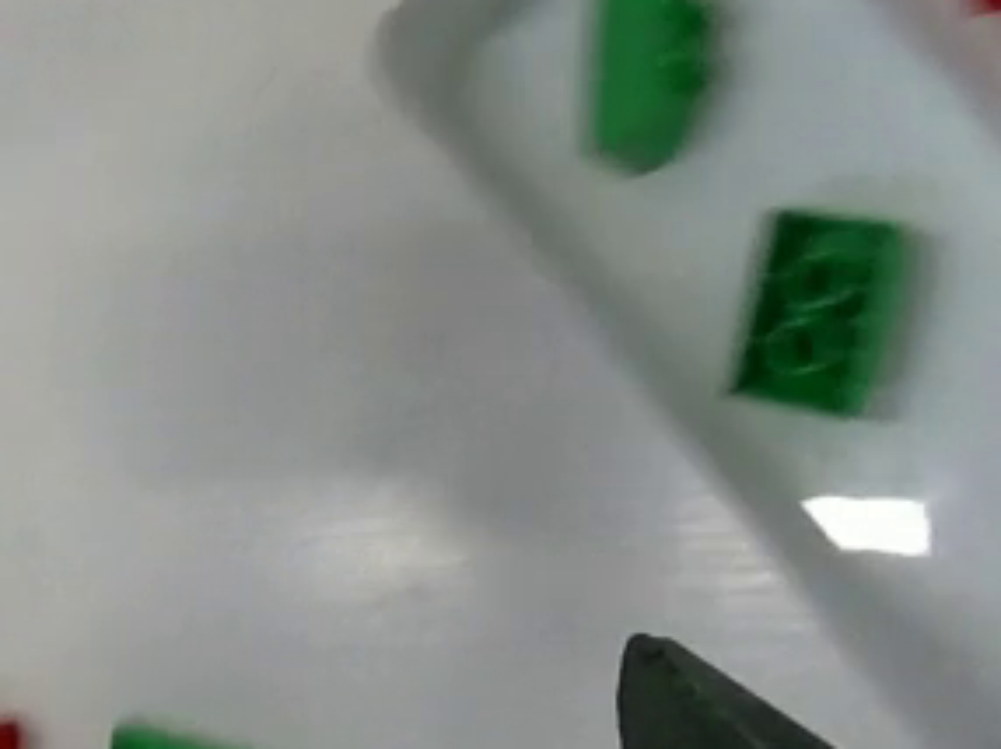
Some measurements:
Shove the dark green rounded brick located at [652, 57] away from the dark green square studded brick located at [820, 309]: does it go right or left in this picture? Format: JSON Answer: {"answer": "left"}
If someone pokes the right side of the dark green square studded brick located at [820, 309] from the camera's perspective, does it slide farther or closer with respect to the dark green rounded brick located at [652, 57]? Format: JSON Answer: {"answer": "closer"}
